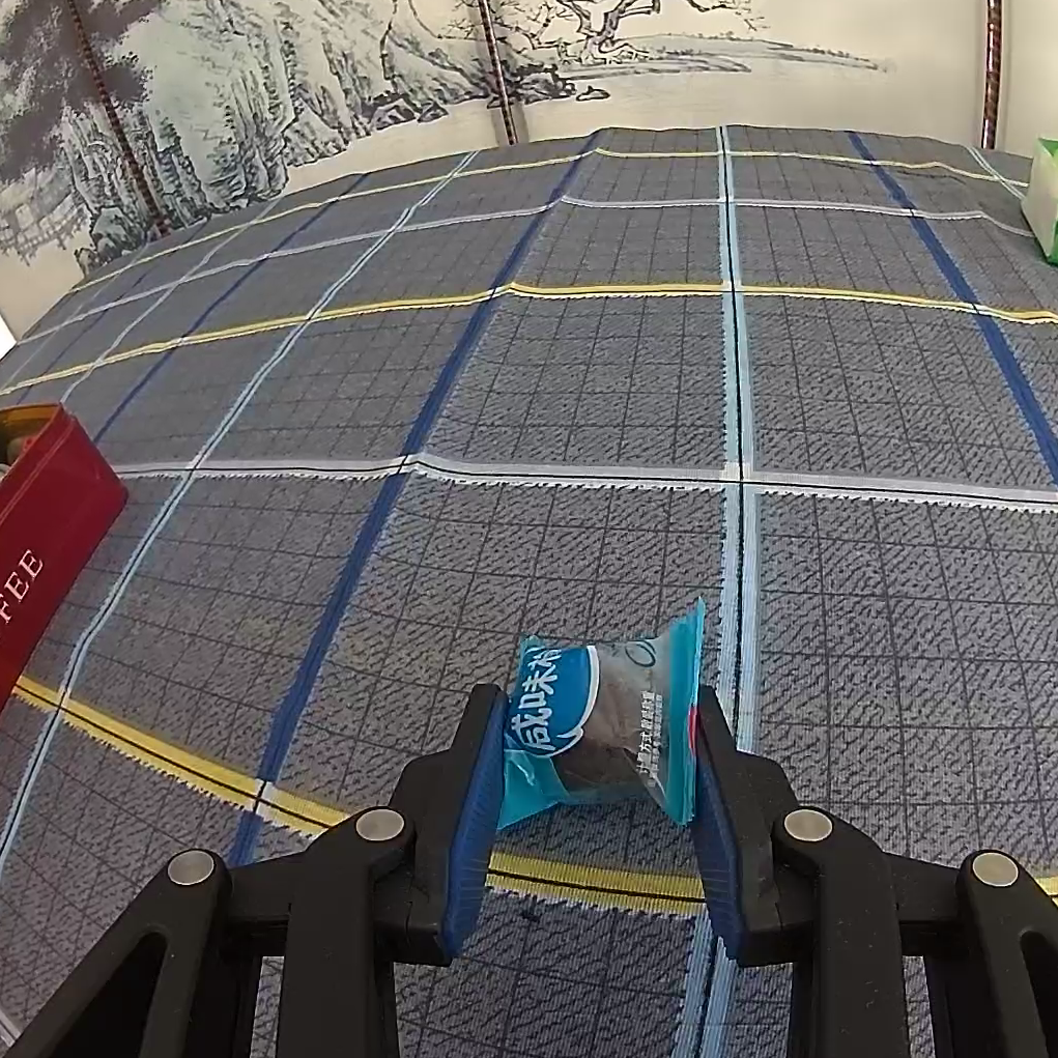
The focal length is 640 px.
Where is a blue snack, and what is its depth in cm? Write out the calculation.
Location: (600, 722)
Edge pixels: (509, 708), (693, 718)
Size in the image = sqrt((693 - 509)^2 + (718 - 708)^2) = 184 px
Physical size ≈ 3.2 cm
Depth = focal length * physical size / size in the image = 640 * 3.2 / 184 = 11.1 cm
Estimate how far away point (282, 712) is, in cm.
14.3
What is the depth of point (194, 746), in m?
0.139
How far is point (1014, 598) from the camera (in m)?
0.134
